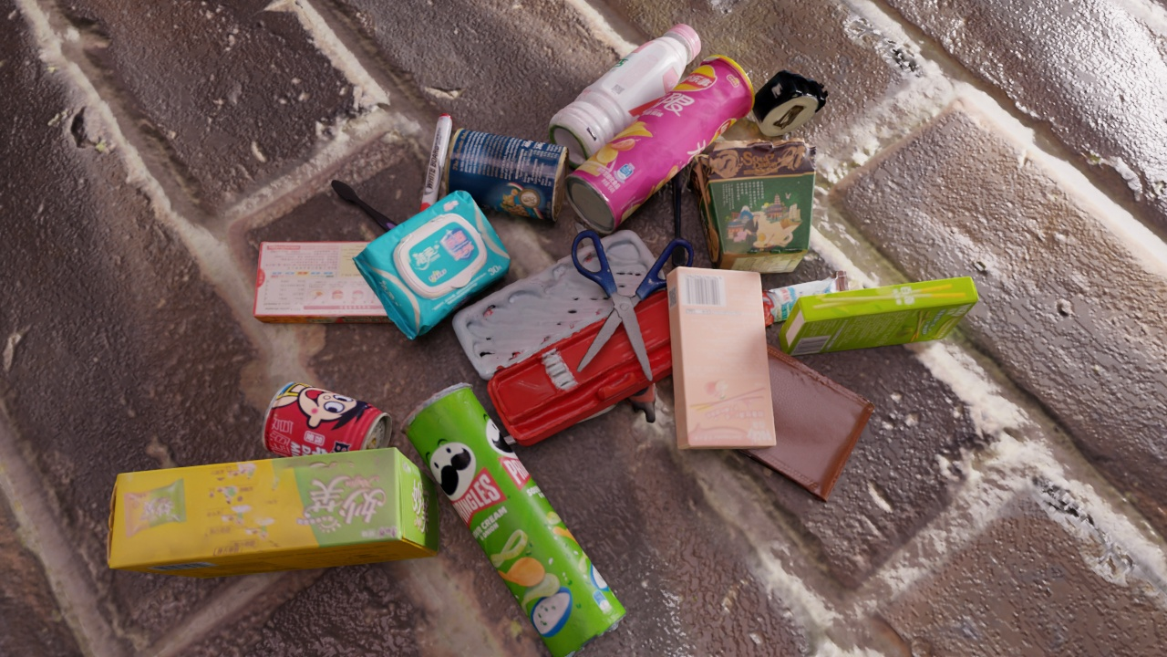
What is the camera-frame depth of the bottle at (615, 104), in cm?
87.6
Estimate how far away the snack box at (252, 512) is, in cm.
66.3
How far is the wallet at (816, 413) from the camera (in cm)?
75.4
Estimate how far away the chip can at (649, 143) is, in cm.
83.0
